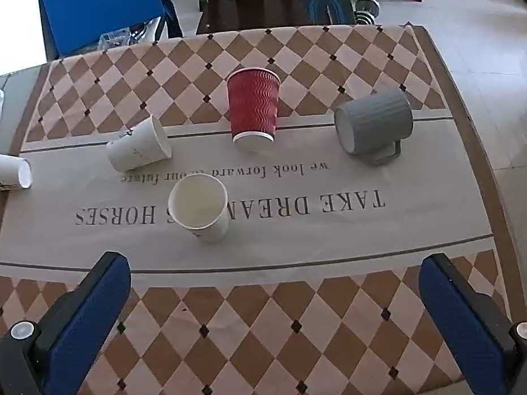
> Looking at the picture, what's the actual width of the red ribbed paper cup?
76 mm.
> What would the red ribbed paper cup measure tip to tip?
131 mm.
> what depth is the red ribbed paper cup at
523 mm.
